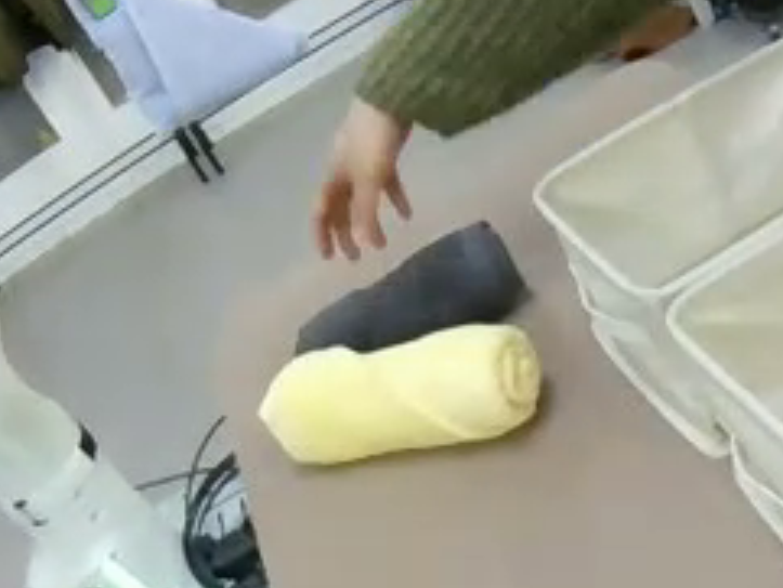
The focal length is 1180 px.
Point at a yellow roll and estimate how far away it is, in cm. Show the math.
Pixel: (459, 384)
Edge pixels: (393, 350), (409, 450)
Size in pixels = √((409 - 393)² + (450 - 350)²) = 101 px
Actual size ≈ 7.9 cm
Distance = focal length × actual size / size in pixels = 1180 × 7.9 / 101 = 92.3 cm
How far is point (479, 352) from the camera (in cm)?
86.3
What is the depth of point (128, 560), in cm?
113.9
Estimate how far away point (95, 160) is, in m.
4.223
